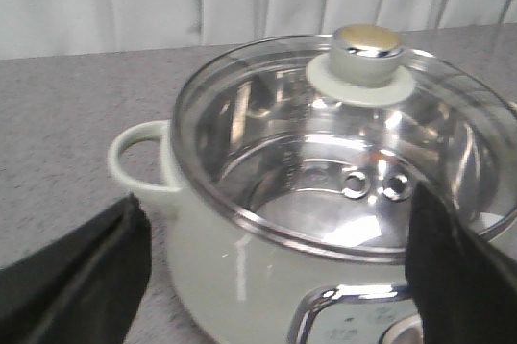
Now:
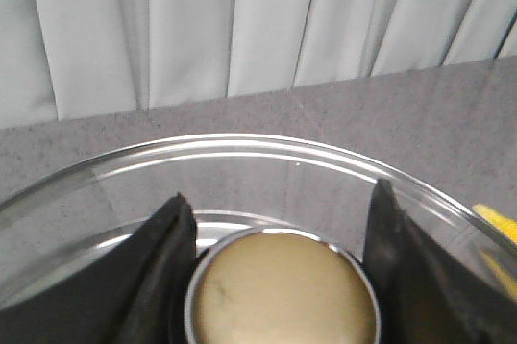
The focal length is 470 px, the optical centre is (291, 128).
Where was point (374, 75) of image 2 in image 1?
[441, 27]
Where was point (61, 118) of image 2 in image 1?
[204, 42]
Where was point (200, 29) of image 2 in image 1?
out of view
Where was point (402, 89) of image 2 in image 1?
[464, 38]
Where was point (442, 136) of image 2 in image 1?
[498, 69]
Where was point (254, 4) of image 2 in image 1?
out of view
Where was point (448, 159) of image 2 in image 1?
[502, 83]
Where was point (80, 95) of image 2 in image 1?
[218, 26]
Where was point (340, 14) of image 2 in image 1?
out of view
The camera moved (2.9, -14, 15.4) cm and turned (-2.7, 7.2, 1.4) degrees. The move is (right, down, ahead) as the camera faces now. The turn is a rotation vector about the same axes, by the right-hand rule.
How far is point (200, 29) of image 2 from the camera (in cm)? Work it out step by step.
In image 1: out of view, so can't triangulate
Depth ≈ 52.2 cm
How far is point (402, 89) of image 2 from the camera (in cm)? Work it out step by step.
In image 1: (464, 38)
Lens distortion: small
With the camera's turn undone = (464, 38) rotated by (2.7, -7.2, -1.4) degrees = (399, 15)
Disparity in y = 15 − 89 = -74 px
Pixels from centre = 15 − 128 = -113 px
Depth = (focal length × move down − pixels from centre × move ahead) / disparity = (470 × (-14) − (-113) × 15.4) / (-74) = (-6580 − (-1740.2)) / (-74) = -4839.8 / (-74) = 65.4 cm
